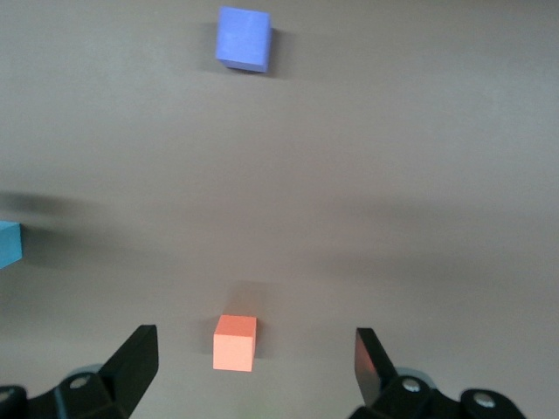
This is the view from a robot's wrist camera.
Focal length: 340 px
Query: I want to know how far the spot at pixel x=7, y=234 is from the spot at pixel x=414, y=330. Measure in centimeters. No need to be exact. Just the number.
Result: 67
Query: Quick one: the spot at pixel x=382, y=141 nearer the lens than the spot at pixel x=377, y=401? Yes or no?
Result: no
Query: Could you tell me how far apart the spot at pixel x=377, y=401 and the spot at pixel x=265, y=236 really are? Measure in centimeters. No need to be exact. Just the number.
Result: 44
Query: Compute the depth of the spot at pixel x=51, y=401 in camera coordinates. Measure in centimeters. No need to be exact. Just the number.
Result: 10
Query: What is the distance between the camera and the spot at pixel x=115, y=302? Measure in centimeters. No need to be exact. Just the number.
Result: 57
